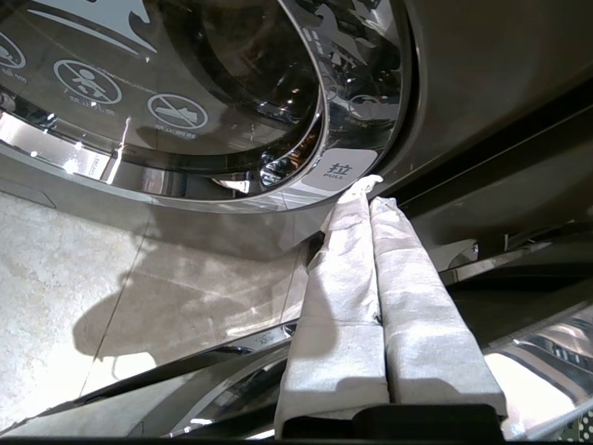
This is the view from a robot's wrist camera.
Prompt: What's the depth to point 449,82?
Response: 259 millimetres

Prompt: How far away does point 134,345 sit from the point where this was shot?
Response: 875 millimetres

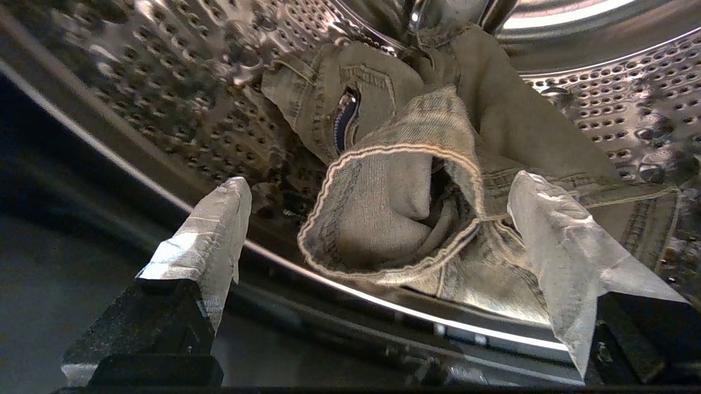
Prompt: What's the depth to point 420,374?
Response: 201 millimetres

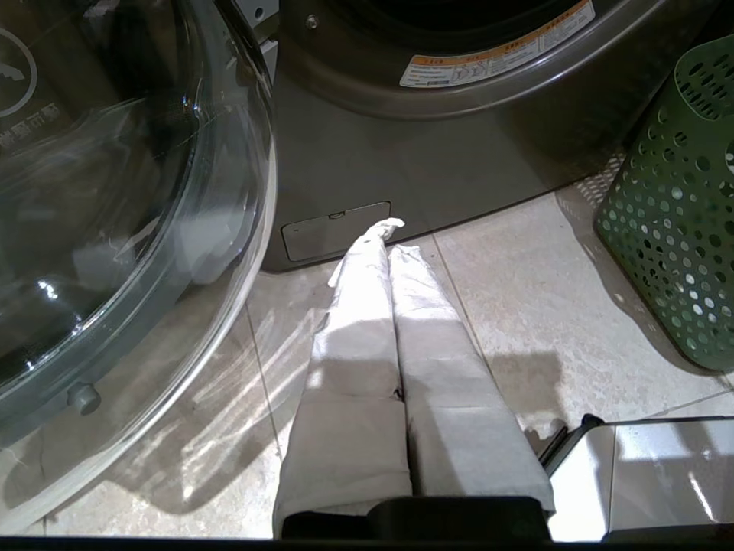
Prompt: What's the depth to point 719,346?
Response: 715 millimetres

